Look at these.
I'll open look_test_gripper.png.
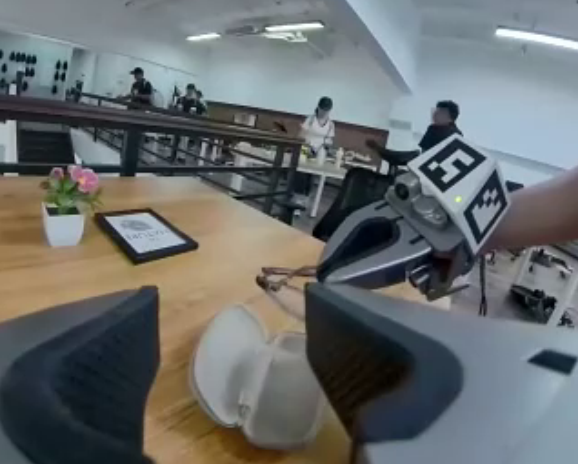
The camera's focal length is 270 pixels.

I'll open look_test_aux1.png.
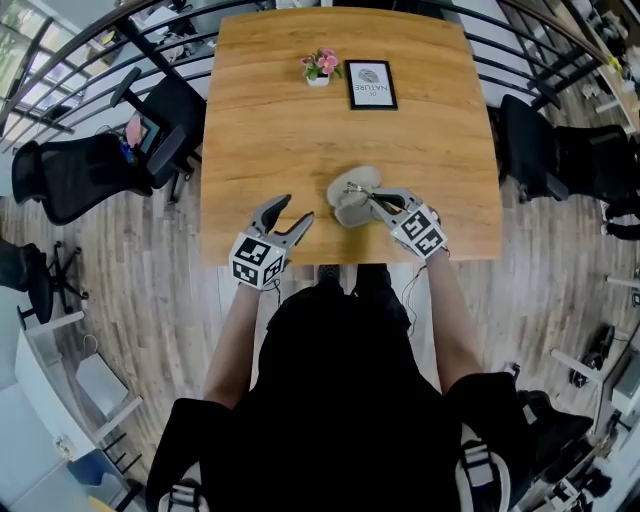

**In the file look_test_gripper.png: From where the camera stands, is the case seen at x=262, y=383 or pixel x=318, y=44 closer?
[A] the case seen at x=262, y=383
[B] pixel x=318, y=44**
A

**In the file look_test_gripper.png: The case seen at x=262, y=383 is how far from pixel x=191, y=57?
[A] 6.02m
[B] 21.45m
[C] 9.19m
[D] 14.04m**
A

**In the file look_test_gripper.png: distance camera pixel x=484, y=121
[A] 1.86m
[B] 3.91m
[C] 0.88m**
B

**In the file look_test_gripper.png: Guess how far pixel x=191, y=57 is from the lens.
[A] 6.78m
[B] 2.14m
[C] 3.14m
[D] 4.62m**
D

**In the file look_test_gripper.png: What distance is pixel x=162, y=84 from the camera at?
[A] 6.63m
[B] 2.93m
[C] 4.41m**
C

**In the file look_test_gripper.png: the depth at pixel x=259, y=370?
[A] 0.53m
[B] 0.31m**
B

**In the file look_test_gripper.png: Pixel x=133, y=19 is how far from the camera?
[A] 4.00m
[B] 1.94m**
A

